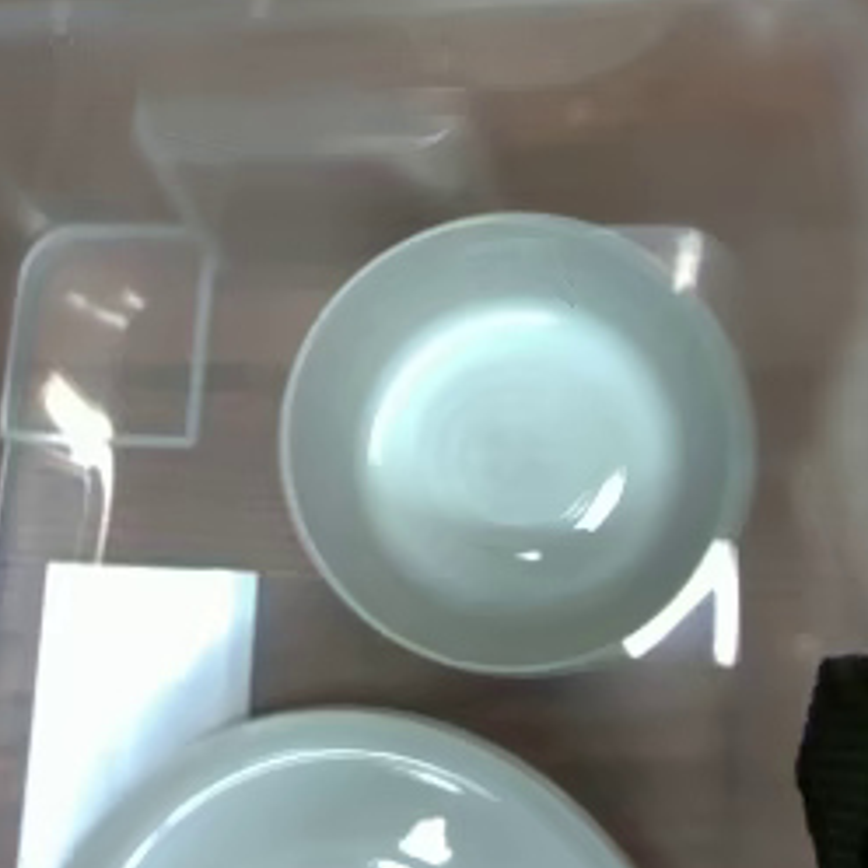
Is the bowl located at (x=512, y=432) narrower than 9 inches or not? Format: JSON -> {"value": true}
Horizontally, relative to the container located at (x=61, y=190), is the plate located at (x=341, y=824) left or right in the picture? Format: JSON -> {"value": "right"}
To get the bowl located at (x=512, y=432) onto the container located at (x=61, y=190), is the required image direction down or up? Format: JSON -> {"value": "up"}
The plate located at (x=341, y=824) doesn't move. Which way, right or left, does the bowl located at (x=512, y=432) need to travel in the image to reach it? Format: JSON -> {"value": "left"}
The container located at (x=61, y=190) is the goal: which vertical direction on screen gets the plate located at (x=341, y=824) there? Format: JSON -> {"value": "up"}
